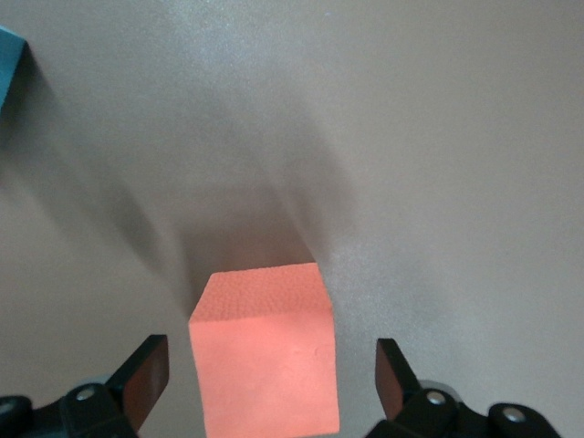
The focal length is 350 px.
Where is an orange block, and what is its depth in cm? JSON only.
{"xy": [265, 356], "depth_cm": 14.7}
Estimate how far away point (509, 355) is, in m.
0.221
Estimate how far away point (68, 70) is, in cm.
17.3
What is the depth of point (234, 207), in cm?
19.2
